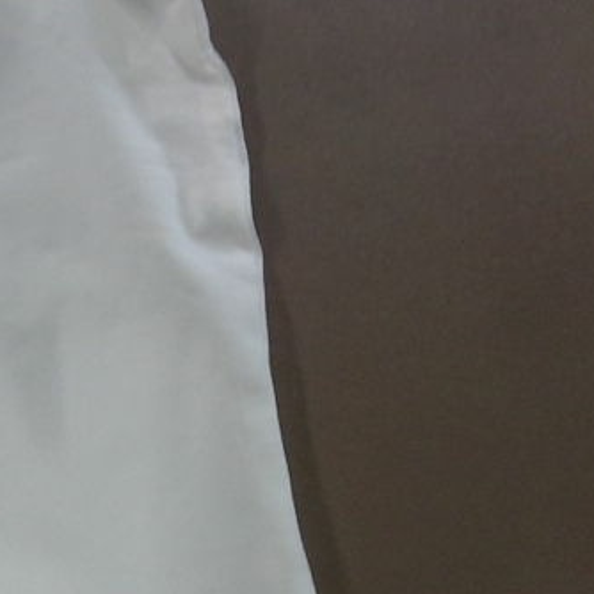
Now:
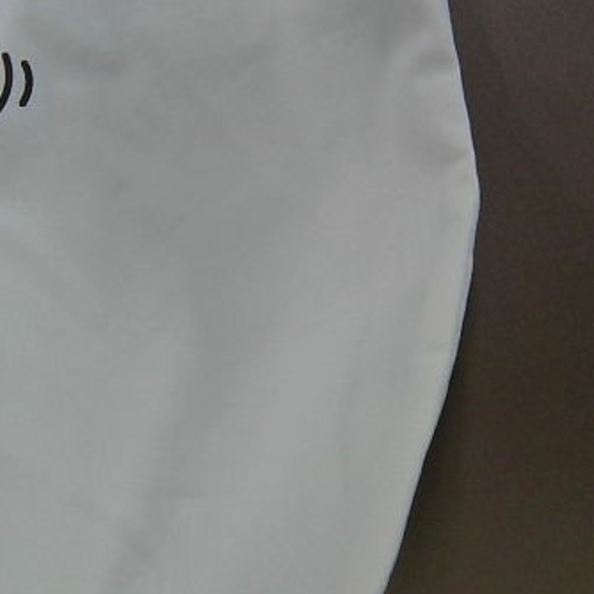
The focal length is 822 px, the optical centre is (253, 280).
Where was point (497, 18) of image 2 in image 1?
[318, 333]
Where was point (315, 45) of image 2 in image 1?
[103, 338]
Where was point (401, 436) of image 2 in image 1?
out of view
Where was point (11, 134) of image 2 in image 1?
out of view
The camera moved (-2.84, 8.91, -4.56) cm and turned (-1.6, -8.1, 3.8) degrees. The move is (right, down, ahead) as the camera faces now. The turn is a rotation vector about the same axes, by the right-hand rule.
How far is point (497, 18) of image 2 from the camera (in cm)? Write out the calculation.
In image 1: (318, 333)
Lens distortion: small
Without the rotation = (318, 333) rotated by (1.6, 8.1, -3.8) degrees = (440, 302)
Disparity in y = 302 − 18 = 284 px
Pixels from centre = 302 − 280 = 22 px
Depth = (focal length × move down − pixels from centre × move ahead) / disparity = (822 × 8.91 − 22 × (-4.56)) / 284 = (7324.02 − (-100.32)) / 284 = 7424.34 / 284 = 26.1 cm
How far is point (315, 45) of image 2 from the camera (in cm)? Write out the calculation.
In image 1: (103, 338)
Lens distortion: small
Without the rotation = (103, 338) rotated by (1.6, 8.1, -3.8) degrees = (224, 320)
Disparity in y = 320 − 45 = 275 px
Pixels from centre = 320 − 280 = 40 px
Depth = (focal length × move down − pixels from centre × move ahead) / disparity = (822 × 8.91 − 40 × (-4.56)) / 275 = (7324.02 − (-182.4)) / 275 = 7506.42 / 275 = 27.3 cm
